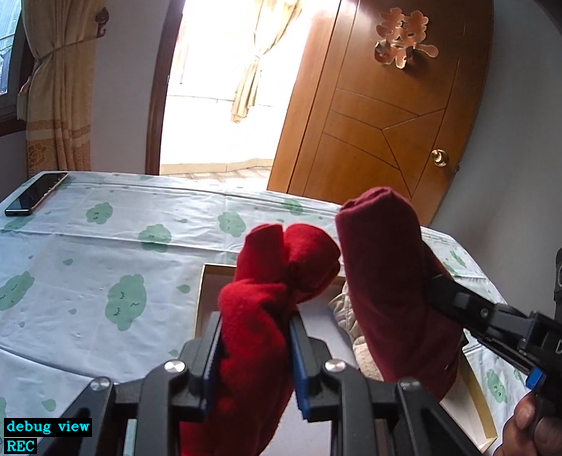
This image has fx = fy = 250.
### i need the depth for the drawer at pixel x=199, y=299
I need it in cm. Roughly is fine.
20

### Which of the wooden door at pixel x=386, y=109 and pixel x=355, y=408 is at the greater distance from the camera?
wooden door at pixel x=386, y=109

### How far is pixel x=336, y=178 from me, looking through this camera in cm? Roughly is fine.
115

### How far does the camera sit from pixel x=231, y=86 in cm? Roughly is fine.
231

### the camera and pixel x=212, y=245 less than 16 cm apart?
no

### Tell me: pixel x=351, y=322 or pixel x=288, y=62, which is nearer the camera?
pixel x=351, y=322

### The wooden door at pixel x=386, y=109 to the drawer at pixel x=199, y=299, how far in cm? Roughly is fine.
101

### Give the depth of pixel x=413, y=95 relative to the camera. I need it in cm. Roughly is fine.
78

